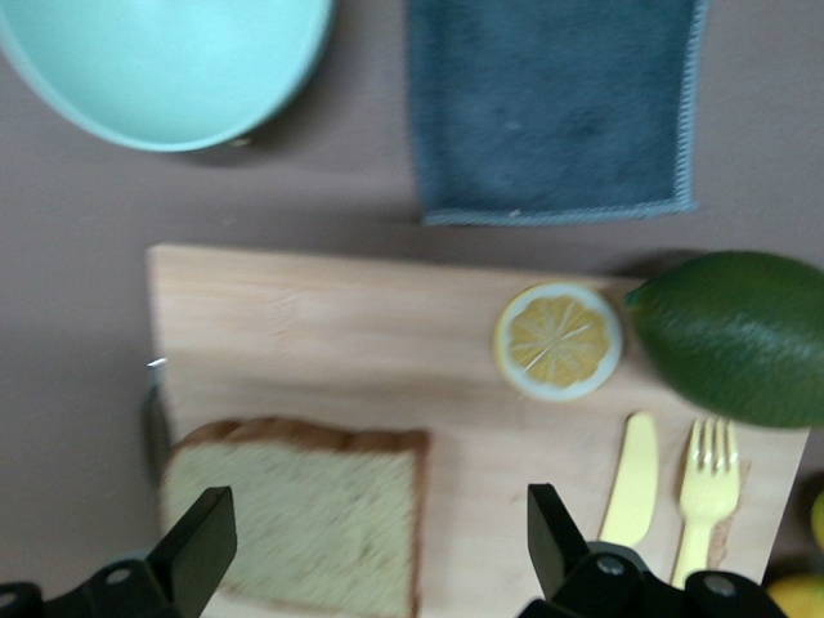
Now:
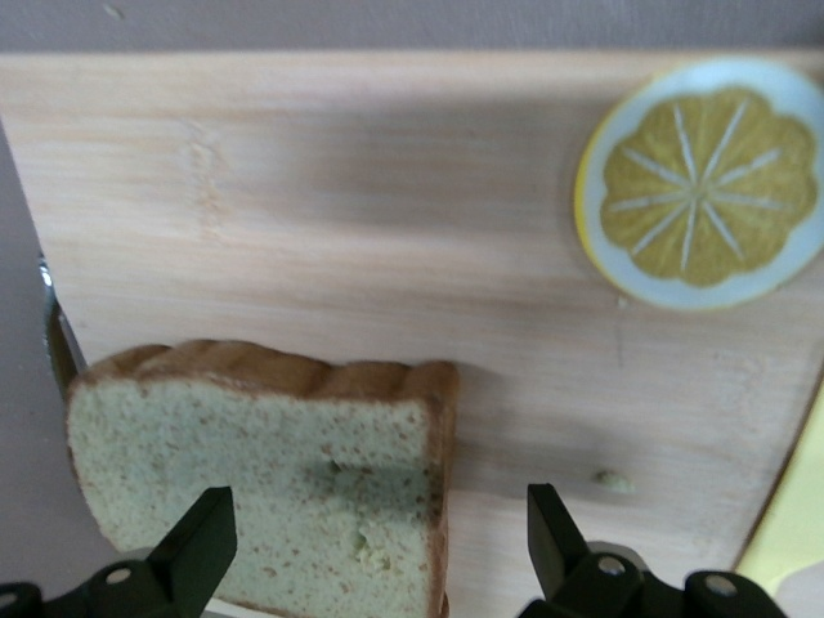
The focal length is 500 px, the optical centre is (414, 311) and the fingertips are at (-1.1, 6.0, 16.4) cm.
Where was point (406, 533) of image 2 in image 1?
[397, 539]
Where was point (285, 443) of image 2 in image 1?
[322, 483]
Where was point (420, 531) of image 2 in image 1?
[406, 537]
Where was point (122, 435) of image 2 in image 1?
[206, 482]
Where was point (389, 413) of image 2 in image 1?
[392, 460]
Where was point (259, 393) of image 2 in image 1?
[310, 450]
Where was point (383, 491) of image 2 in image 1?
[383, 511]
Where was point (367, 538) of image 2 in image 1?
[371, 546]
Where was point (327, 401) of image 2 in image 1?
[355, 453]
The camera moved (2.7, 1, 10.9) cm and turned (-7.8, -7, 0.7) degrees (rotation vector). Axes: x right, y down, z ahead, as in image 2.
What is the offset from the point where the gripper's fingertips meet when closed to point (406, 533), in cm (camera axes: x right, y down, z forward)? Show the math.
Same point in image 1: (397, 539)
Lens distortion: small
Corrected for the turn = (397, 539) rotated by (7.8, 7, -0.7) degrees = (460, 462)
Parallax in y = 462 - 533 = -71 px
Pixels from centre = 462 - 311 = 151 px
Depth = (focal length * move down - pixels from centre * move ahead) / parallax = (500 * 1 - 151 * 10.9) / (-71) = (500 - 1645.9) / (-71) = -1145.9 / (-71) = 16.1 cm
Right of the camera = (x - centre x) * depth / focal length = (406 - 414) * 16.1 / 500 = -0.3 cm
Down from the camera = (y - centre y) * depth / focal length = (533 - 311) * 16.1 / 500 = 7.1 cm
From the fingertips = (right, down, depth) - fingertips = (-0.3, 7.1, 16.1) - (-1.1, 6.0, 16.4) = (0.8, 1.1, -0.3) cm
Between the fingers? maybe
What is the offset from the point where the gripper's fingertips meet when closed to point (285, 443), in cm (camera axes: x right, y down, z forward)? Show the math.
Same point in image 1: (322, 483)
Lens distortion: small
Corrected for the turn = (322, 483) rotated by (7.8, 7, -0.7) degrees = (388, 409)
Parallax in x = 388 - 285 = 103 px
Pixels from centre = 388 - 414 = -26 px
Depth = (focal length * move right - pixels from centre * move ahead) / parallax = (500 * 2.7 - (-26) * 10.9) / 103 = (1350 - (-283.4)) / 103 = 1633.4 / 103 = 15.9 cm
Right of the camera = (x - centre x) * depth / focal length = (285 - 414) * 15.9 / 500 = -4.1 cm
Down from the camera = (y - centre y) * depth / focal length = (443 - 311) * 15.9 / 500 = 4.2 cm
From the fingertips = (right, down, depth) - fingertips = (-4.1, 4.2, 15.9) - (-1.1, 6.0, 16.4) = (-3.0, -1.8, -0.5) cm
Between the fingers? no
